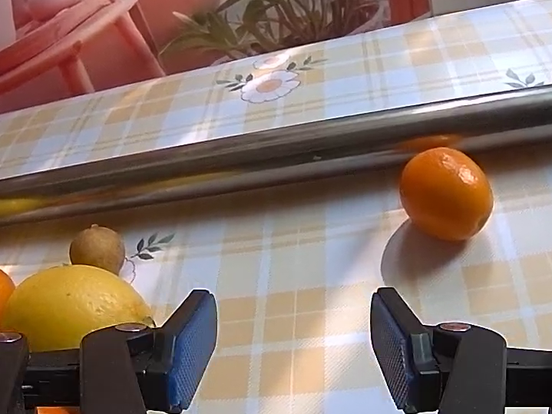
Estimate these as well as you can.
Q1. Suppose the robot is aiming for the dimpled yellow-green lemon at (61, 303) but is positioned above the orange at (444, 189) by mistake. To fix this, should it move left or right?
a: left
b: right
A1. a

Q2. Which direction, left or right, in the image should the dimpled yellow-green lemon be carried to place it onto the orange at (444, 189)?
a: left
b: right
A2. b

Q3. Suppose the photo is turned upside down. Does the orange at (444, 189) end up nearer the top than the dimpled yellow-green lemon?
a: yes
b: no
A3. b

